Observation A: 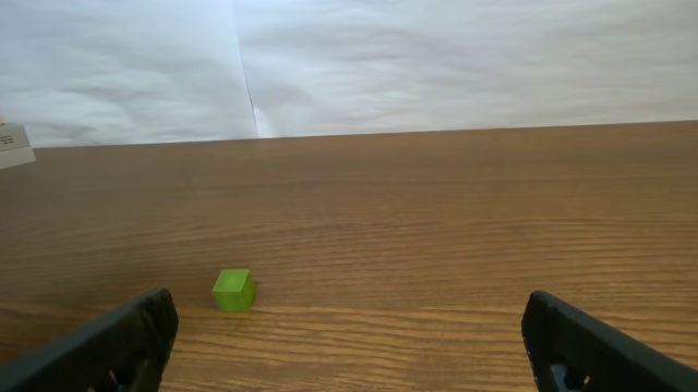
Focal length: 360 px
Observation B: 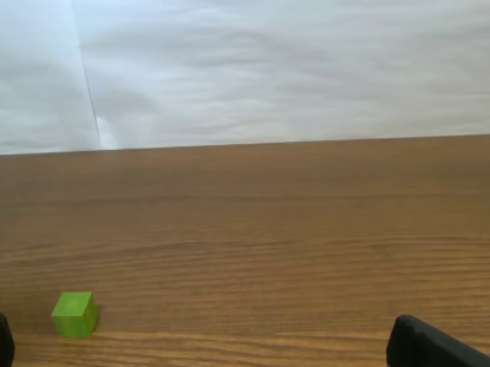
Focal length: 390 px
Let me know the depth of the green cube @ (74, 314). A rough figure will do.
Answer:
Maybe 307 mm.
